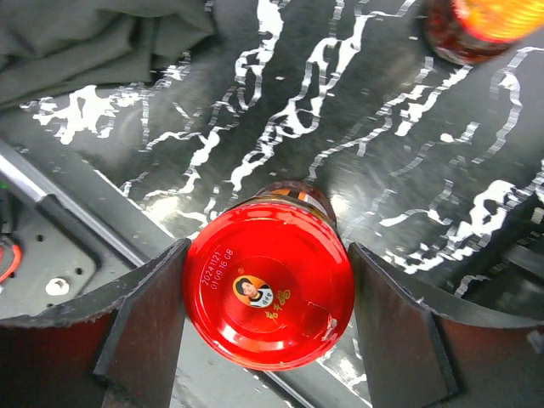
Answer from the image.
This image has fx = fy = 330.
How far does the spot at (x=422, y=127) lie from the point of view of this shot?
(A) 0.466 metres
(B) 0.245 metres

B

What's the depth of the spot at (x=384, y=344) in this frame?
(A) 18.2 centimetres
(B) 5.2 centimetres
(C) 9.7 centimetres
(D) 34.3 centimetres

C

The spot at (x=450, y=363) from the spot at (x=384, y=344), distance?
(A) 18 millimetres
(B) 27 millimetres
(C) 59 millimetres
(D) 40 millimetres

D

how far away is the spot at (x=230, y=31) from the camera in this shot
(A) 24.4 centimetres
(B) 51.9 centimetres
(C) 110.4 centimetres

A

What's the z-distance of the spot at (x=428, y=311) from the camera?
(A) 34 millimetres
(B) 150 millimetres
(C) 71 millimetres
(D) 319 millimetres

C

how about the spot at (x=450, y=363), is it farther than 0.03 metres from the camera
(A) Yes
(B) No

A

